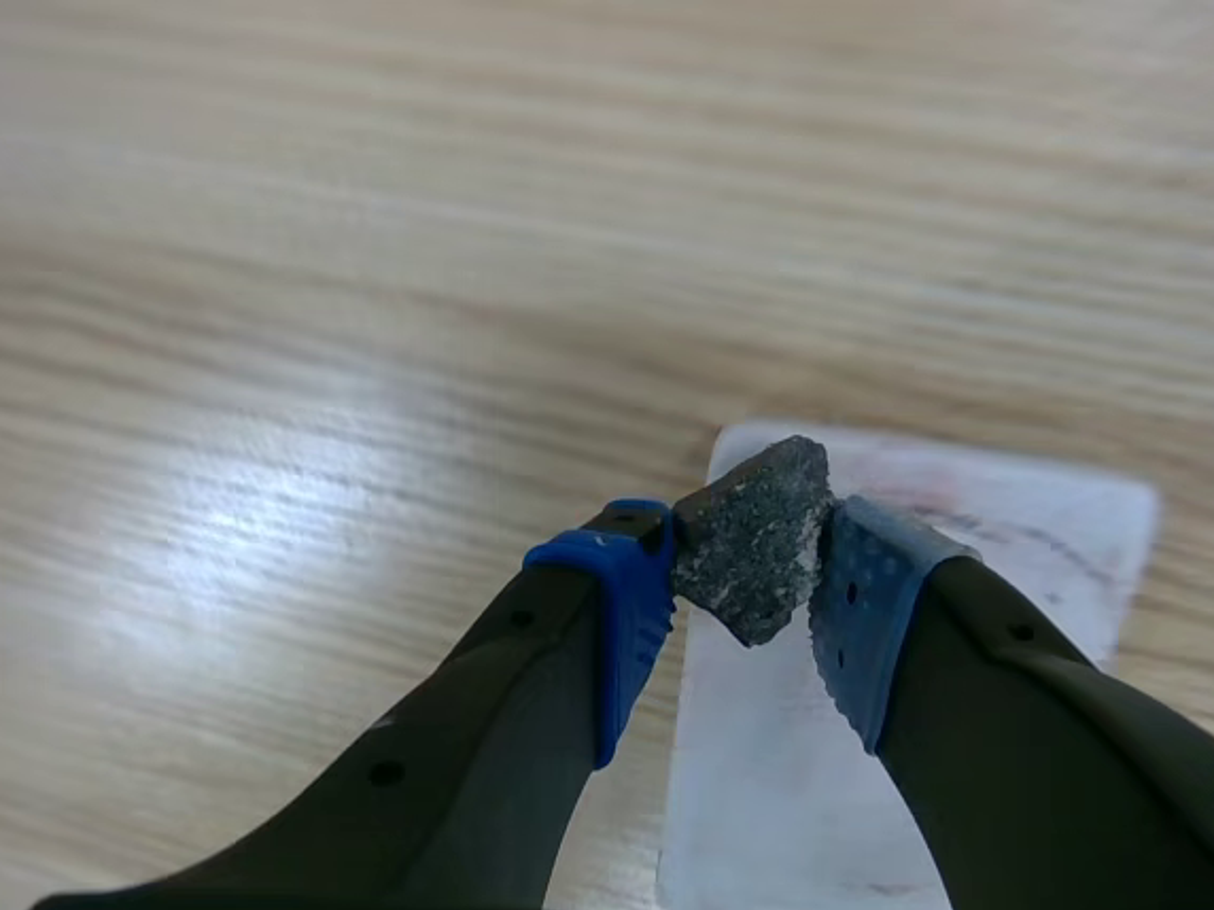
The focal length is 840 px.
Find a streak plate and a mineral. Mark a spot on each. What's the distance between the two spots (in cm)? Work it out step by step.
Streak plate: at (1004, 552), depth: about 13.2 cm
Mineral: at (756, 531), depth: about 13.0 cm
Gap in the image plane: about 4.0 cm
Depth gap = 13.2 - 13.0 = 0.2 cm
Total distance = sqrt(gap in the image plane^2 + depth gap^2) = sqrt(4.0^2 + 0.2^2) = 4.0 cm
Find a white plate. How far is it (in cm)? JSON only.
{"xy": [782, 785], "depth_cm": 15.1}
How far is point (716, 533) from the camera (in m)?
0.131
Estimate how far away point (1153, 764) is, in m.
0.072
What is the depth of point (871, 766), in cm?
14.5
